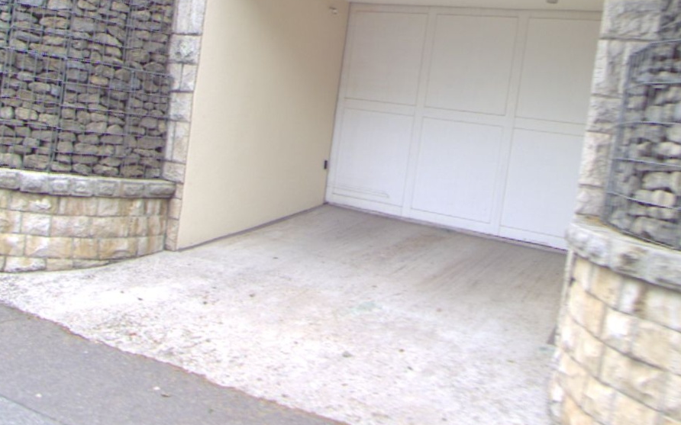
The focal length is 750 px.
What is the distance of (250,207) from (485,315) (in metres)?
3.27

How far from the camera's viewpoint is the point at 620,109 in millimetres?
5215

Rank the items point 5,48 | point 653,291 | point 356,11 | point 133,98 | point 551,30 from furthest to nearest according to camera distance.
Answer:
point 356,11 > point 551,30 > point 133,98 > point 5,48 > point 653,291

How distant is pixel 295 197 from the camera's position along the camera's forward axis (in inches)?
357

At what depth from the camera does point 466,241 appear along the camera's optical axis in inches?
330

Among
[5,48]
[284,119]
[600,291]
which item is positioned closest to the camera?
[600,291]

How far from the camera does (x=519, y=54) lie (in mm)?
8215

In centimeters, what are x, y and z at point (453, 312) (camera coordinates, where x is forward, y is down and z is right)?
(614, 78, 92)

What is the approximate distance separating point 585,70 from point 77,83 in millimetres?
5076

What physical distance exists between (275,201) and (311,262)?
158cm

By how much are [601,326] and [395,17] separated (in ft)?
19.4

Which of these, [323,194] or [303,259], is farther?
[323,194]

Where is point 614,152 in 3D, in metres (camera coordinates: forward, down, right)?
(5.24, -0.40, 1.93)

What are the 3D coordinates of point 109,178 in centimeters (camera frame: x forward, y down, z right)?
(713, -31, -217)

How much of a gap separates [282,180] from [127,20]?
8.40ft

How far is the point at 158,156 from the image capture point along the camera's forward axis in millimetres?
7495

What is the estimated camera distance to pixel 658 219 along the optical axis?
3813 millimetres

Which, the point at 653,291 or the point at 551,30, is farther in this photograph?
the point at 551,30

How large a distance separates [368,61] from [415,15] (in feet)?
2.65

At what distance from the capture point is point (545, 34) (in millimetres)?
8064

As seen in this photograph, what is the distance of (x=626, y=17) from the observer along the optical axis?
5158 millimetres

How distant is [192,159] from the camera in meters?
7.53

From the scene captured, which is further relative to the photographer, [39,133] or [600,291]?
[39,133]
